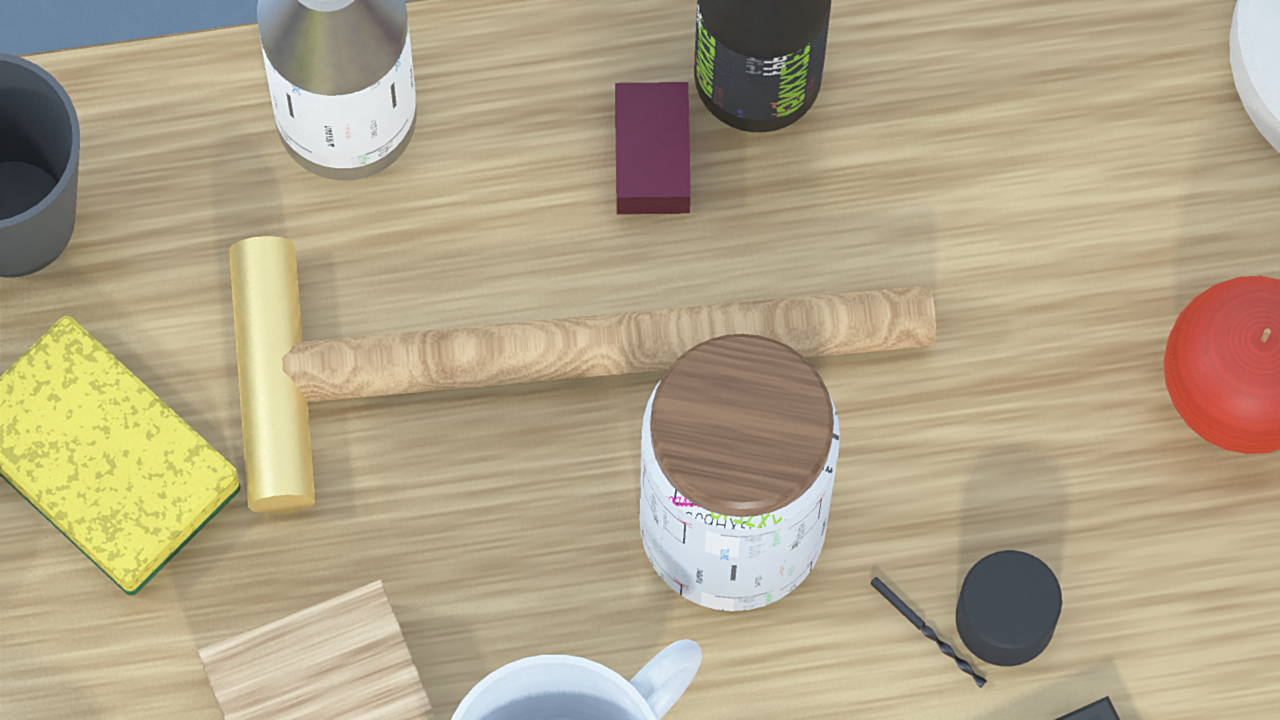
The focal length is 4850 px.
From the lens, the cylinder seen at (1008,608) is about 1.92 meters away.
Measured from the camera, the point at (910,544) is 1.96 meters away.
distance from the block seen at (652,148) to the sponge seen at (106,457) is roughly 0.26 meters
